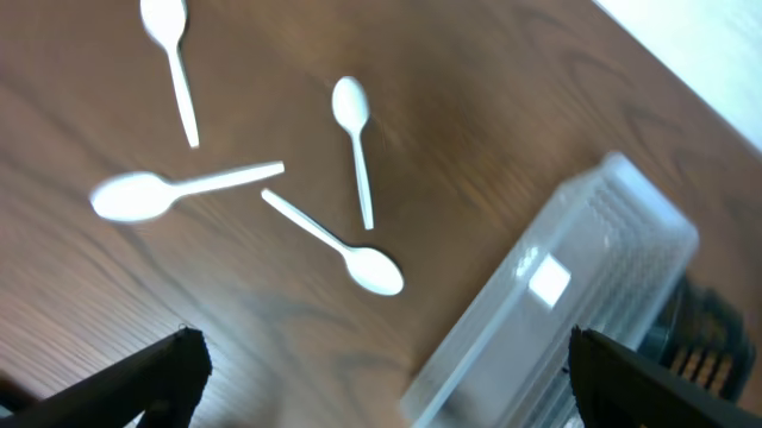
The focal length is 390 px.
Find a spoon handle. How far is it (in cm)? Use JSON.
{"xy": [276, 201], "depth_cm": 38.7}
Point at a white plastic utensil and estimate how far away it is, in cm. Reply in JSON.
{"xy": [350, 102], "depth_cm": 41.6}
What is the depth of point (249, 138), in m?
0.389
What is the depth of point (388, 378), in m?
0.390
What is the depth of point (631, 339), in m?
0.360
